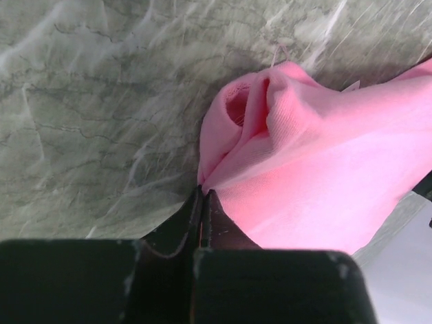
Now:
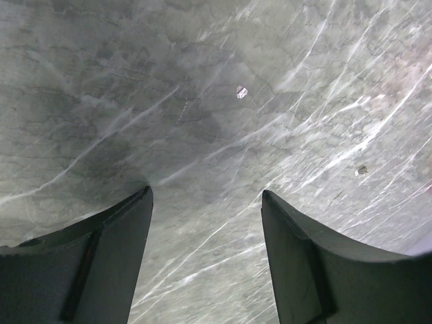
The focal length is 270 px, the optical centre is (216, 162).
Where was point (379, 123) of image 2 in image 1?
[324, 21]
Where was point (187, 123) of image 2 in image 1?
out of view
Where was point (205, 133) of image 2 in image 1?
out of view
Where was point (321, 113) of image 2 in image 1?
out of view
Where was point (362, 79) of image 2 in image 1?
out of view
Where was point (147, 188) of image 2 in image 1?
moved
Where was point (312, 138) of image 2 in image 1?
[186, 57]
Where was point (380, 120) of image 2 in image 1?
[324, 13]
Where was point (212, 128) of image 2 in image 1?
out of view
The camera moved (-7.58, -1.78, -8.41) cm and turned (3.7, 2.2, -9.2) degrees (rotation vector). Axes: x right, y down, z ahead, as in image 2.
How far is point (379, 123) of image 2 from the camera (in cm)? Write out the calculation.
Match in image 1: (324, 21)
Lens distortion: small
With the camera's turn undone = (324, 21) rotated by (-3.7, -2.2, 9.2) degrees = (328, 62)
Disparity in y = 62 - 123 = -61 px
Pixels from centre = 62 - 162 = -100 px
Depth = (focal length * move down - pixels from centre * move ahead) / disparity = (270 * (-1.78) - (-100) * (-8.41)) / (-61) = (-480.6 - 841) / (-61) = -1321.6 / (-61) = 21.7 cm
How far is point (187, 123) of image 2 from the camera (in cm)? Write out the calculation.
Match in image 1: out of view, so can't triangulate
Estimated depth ~ 13.3 cm
